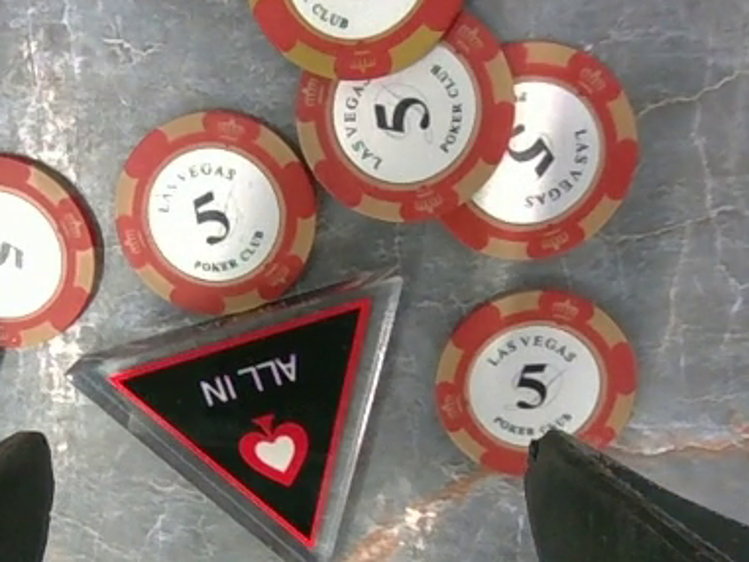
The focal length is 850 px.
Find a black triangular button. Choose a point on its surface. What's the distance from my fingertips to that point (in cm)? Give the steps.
Where the fingertips would meet: at (287, 448), depth ≈ 15.0 cm
Black triangular button: at (246, 388), depth ≈ 17.3 cm
Ahead = object depth − fingertip depth = 17.3 − 15.0 = 2.3 cm
Right of the fingertips ≈ -0.9 cm
Down from the fingertips ≈ -1.0 cm
Total distance = √(ahead² + right² + down²) = √(2.3² + (-0.9)² + (-1.0)²) = 2.7 cm
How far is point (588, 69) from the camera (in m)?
0.152
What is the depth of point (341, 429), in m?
0.174
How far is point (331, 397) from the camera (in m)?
0.172
